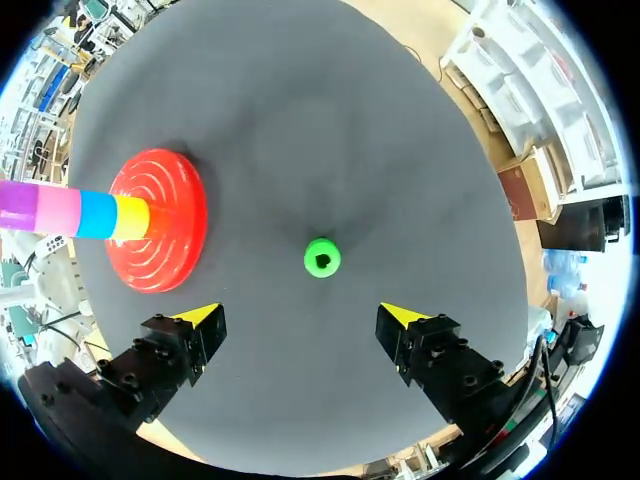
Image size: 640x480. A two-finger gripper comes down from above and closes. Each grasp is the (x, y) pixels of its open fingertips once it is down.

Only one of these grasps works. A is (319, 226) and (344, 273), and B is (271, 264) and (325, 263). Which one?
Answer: A

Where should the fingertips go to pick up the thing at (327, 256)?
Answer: [[295, 254], [349, 255]]

